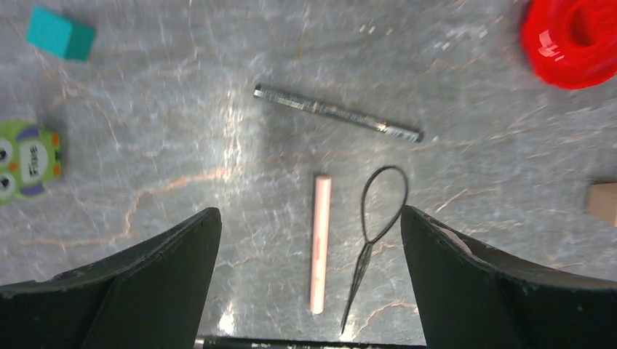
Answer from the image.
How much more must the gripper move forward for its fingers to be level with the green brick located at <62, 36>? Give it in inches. Approx. 4.9 inches.
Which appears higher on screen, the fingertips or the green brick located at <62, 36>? The green brick located at <62, 36>.
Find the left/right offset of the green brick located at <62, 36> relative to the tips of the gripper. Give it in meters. 0.164 meters left.
